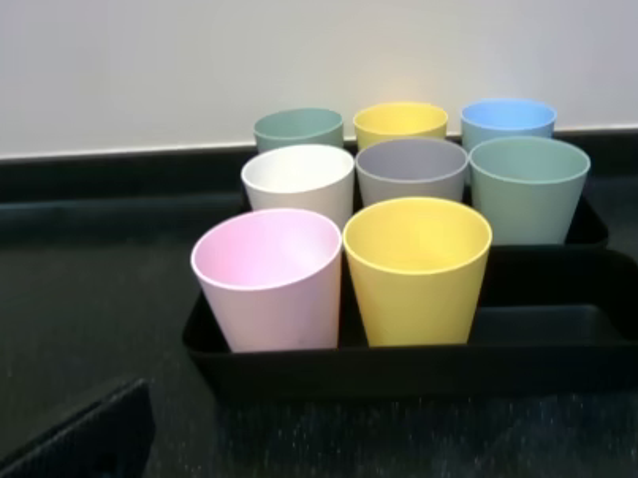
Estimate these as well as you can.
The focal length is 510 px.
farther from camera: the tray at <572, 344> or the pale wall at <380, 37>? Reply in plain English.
I think the pale wall.

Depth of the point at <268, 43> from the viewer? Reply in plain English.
The camera is 45.9cm from the point at <268, 43>.

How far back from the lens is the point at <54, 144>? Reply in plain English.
Estimated at 53.0cm.

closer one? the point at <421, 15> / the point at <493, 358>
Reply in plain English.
The point at <493, 358> is closest.

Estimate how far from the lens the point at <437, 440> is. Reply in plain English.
About 25.4cm from the camera.

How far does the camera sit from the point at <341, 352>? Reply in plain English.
I'd estimate 25.7cm.

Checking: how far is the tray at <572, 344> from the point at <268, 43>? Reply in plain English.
It comes to 35.2cm.

